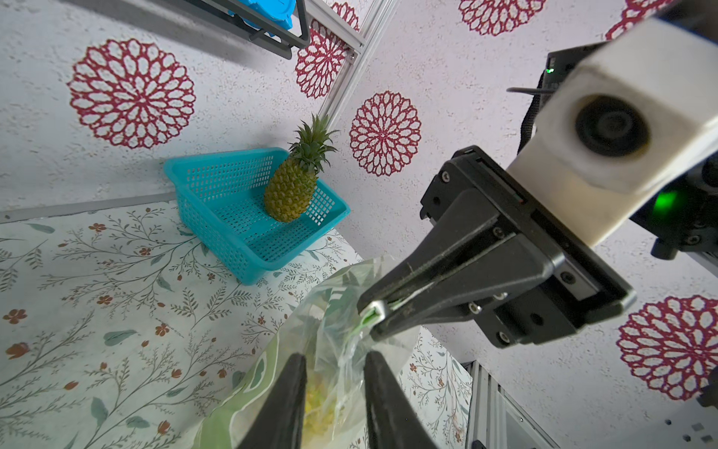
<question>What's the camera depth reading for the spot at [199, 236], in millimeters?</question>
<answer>466 millimeters</answer>
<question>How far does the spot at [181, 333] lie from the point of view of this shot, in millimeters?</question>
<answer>356 millimeters</answer>
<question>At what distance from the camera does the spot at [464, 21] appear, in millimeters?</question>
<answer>547 millimeters</answer>
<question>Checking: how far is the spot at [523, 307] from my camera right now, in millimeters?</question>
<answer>127 millimeters</answer>
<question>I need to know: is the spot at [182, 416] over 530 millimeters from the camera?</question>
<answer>no</answer>
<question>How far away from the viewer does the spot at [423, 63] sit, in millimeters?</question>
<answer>607 millimeters</answer>
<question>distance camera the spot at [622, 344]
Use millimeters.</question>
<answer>517 millimeters</answer>
